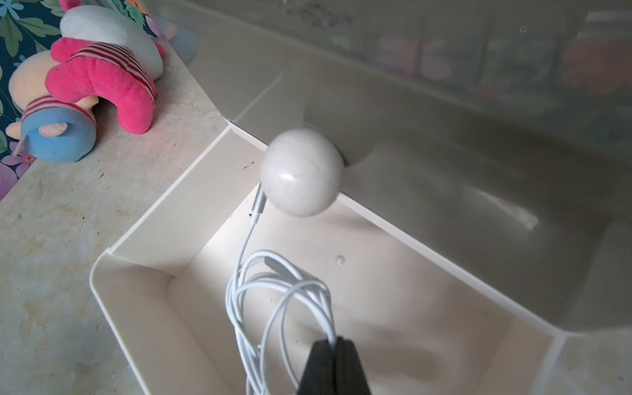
- camera to the point at (96, 373) distance pls
Answer in centimeters.
- ~27.5 cm.
- How far away from the viewer does the point at (324, 71) sit (centimeters)?
- ~6.6 cm.
- Give the depth of the point at (146, 352) relative to the camera. Answer in centimeters.
- ~14.6 cm.
- Compute the depth of the point at (260, 62) in camera coordinates. Answer in centimeters.
- ~8.4 cm.
- Please tell me the depth of the point at (320, 180) as seen from the camera. Answer in centimeters.
- ~8.7 cm.
- Tell me how far into the scene the point at (491, 278) sits, measured from the camera. Answer in centimeters.
- ~8.9 cm.
- Work out how far the point at (333, 187) is from the camera's viewpoint. Answer in centimeters.
- ~9.1 cm.
